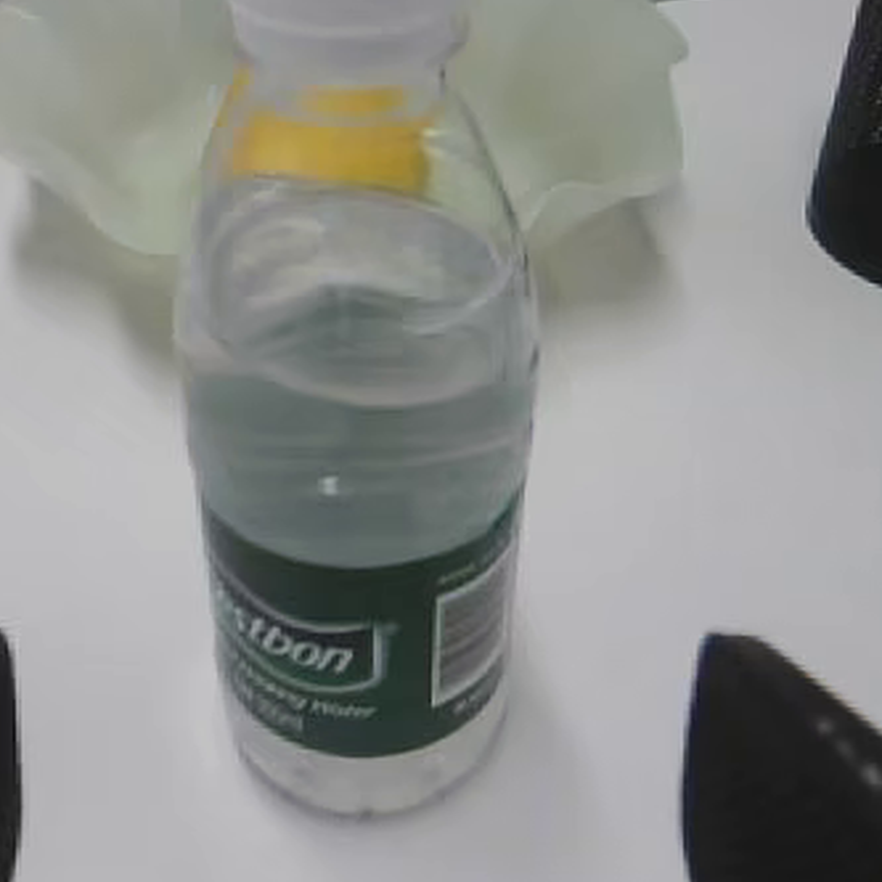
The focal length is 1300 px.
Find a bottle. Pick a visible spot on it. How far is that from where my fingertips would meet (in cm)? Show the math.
Where the fingertips would meet: pixel (342, 723), depth ≈ 12.0 cm
Bottle: pixel (356, 303), depth ≈ 18.2 cm
Forward = object depth - fingertip depth = 18.2 - 12.0 = 6.2 cm
Right of the fingertips ≈ 0.3 cm
Down from the fingertips ≈ -4.3 cm
Distance = sqrt(forward^2 + right^2 + down^2) = sqrt(6.2^2 + 0.3^2 + (-4.3)^2) = 7.6 cm
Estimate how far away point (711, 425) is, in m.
0.34
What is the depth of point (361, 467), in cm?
19.3
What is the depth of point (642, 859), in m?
0.25
